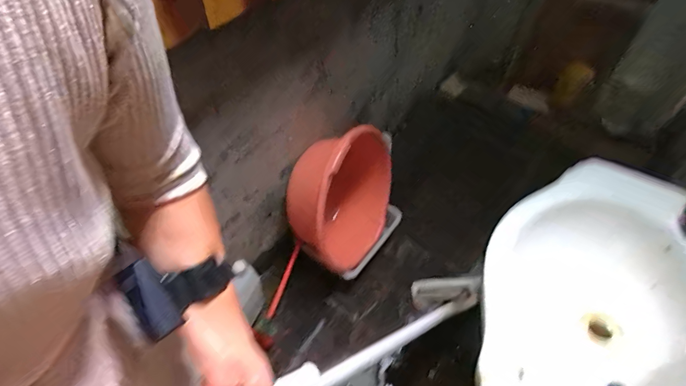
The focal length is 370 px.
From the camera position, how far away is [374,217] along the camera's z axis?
1.40 metres

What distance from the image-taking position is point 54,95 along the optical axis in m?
0.18

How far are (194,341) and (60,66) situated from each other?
0.896ft

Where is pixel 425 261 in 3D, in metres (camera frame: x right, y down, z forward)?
(0.312, 0.261, 1.412)

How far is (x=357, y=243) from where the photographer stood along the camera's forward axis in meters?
1.35

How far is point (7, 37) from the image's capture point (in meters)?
0.16

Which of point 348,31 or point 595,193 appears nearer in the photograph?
point 595,193

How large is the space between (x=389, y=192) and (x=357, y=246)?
235 mm

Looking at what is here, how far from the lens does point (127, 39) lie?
0.21 metres

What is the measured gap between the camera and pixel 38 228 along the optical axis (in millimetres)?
196

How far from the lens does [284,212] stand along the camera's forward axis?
1235mm

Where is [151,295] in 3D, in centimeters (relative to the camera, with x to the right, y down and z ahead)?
(-16.7, 9.0, 32.3)

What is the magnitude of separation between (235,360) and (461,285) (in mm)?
611

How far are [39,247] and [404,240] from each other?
134.3 cm

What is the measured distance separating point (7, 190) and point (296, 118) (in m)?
0.88

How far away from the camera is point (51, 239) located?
0.21 m

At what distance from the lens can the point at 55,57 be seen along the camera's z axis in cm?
17.6

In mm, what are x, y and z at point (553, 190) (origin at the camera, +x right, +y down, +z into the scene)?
(464, -6, 823)

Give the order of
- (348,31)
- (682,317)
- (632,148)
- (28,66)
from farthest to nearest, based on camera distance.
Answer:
(348,31)
(632,148)
(682,317)
(28,66)

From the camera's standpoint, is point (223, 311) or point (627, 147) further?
point (627, 147)

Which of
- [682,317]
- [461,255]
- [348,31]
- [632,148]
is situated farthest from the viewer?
[461,255]

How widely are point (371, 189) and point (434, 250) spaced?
1.085 feet

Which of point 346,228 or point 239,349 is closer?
point 239,349
